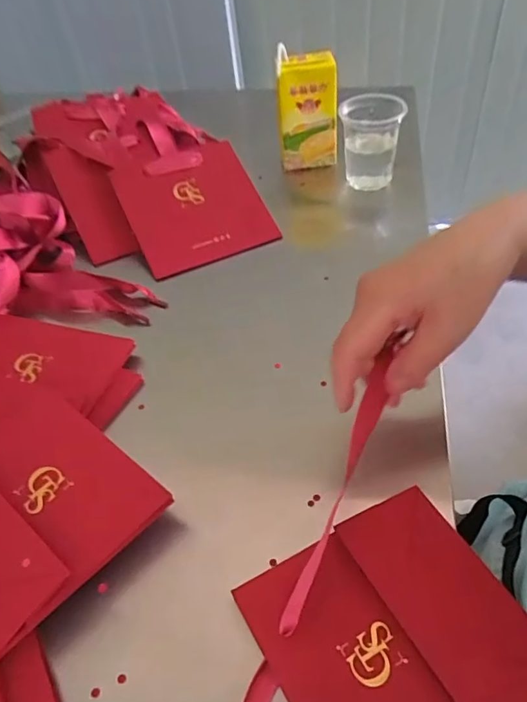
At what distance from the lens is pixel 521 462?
1211mm

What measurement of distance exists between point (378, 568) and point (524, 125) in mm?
400

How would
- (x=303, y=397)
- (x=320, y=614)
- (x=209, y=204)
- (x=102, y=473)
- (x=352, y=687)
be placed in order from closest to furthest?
(x=352, y=687) → (x=320, y=614) → (x=102, y=473) → (x=303, y=397) → (x=209, y=204)

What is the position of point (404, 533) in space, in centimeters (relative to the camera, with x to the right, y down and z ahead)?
(8.8, 11.3, 29.3)

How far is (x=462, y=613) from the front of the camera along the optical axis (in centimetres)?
26.1

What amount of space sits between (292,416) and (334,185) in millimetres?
332

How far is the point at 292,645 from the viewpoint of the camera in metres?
0.258

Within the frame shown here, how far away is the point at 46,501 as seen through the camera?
31.9cm

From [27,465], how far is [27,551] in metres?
0.067

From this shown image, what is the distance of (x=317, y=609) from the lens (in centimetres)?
26.9

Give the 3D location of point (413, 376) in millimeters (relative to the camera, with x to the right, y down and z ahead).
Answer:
(94, 17, 307)

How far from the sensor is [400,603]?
0.268 m

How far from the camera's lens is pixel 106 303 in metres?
0.490

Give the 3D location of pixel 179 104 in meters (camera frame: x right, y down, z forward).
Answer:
(-0.132, -0.388, 0.883)

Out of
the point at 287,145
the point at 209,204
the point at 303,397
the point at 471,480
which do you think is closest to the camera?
the point at 303,397

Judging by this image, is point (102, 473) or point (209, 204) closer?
point (102, 473)

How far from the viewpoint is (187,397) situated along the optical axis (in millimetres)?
482

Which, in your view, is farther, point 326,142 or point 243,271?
point 326,142

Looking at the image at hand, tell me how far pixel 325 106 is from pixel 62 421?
1.519 ft

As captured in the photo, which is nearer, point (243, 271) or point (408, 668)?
point (408, 668)

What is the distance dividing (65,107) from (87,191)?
128 mm

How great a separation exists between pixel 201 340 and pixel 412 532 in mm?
274

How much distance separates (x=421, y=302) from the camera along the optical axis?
0.930ft
